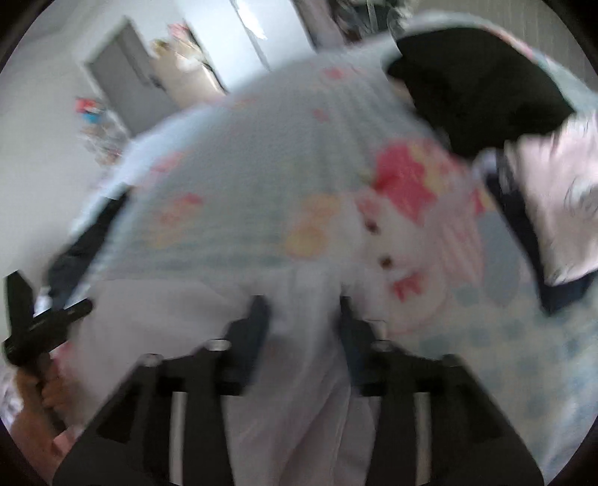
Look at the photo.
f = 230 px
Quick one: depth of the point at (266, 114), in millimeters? About 465mm
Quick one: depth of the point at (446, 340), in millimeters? About 102mm
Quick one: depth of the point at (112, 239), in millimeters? About 408mm
